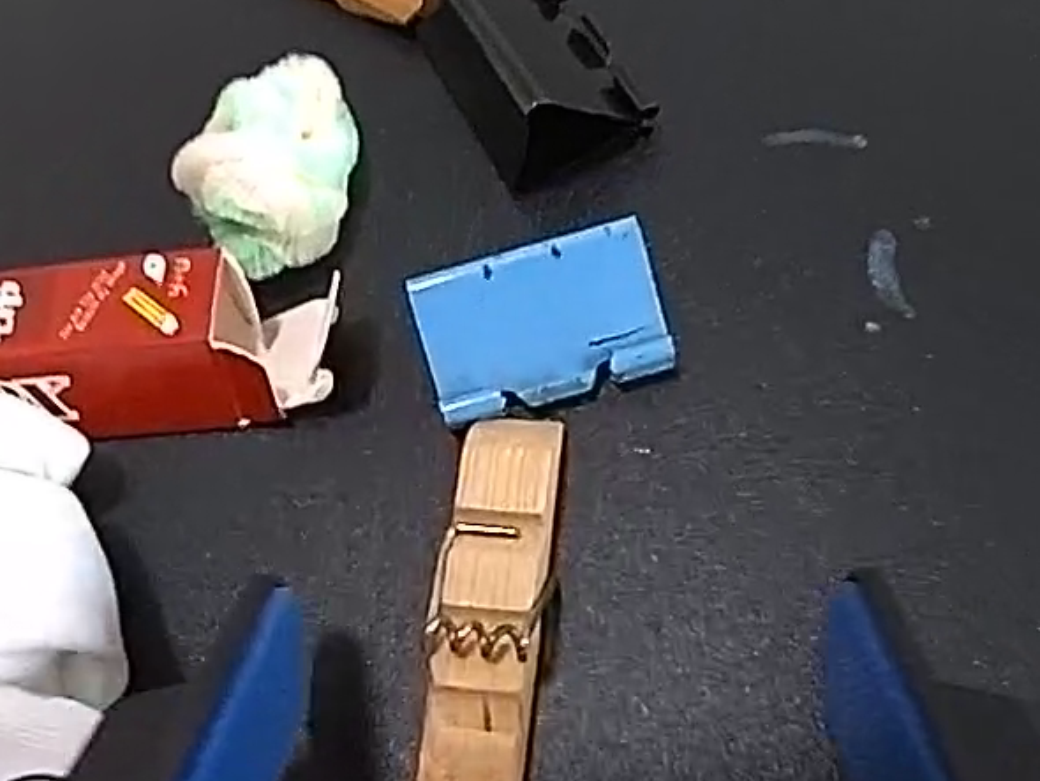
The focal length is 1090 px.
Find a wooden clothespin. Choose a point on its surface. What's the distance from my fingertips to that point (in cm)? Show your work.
Where the fingertips would meet: at (565, 632), depth ≈ 12.9 cm
Wooden clothespin: at (492, 584), depth ≈ 12.5 cm
Ahead = object depth − fingertip depth = 12.5 − 12.9 = -0.4 cm
Right of the fingertips ≈ -0.9 cm
Down from the fingertips ≈ -0.7 cm
Distance = √(ahead² + right² + down²) = √((-0.4)² + (-0.9)² + (-0.7)²) = 1.2 cm
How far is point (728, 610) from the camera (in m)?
0.128
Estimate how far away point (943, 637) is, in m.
0.123
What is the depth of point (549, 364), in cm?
13.9
